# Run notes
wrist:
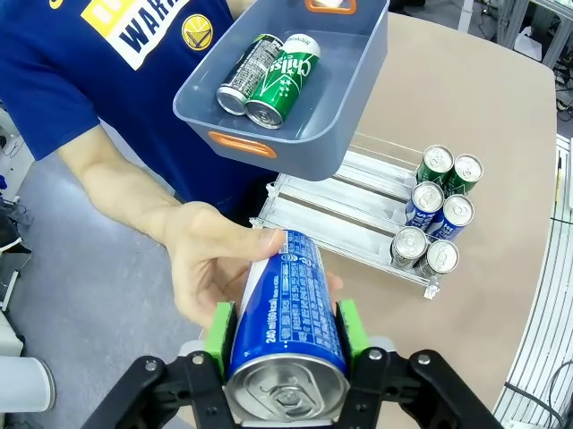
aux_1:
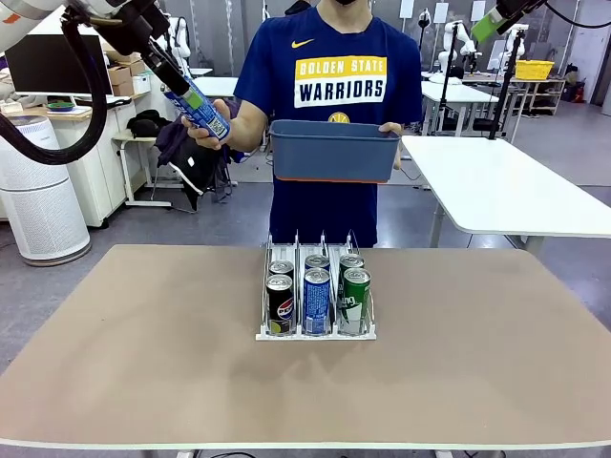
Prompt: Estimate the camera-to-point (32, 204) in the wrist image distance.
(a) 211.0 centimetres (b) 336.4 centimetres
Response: a

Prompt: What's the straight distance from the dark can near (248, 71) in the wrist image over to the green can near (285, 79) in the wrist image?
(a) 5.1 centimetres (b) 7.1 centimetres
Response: a

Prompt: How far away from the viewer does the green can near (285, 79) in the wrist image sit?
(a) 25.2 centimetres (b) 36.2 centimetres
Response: b

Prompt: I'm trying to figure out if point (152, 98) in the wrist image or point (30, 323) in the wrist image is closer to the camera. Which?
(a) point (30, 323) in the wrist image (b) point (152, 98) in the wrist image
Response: b

